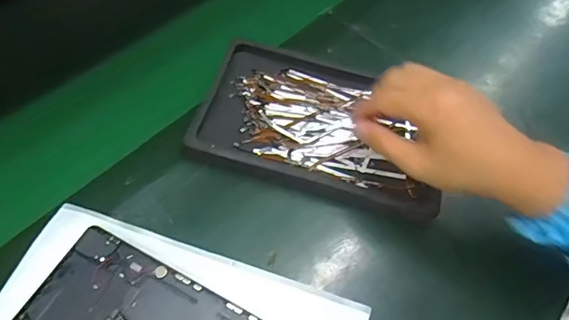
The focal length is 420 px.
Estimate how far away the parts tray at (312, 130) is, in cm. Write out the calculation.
Edges: (191, 120), (440, 196)
Physical size ≈ 26.9 cm
Apparent size = √((440 − 191)² + (196 − 120)²) = 260 px
Depth = focal length × physical size ÷ apparent size = 420 × 26.9 ÷ 260 = 43.5 cm
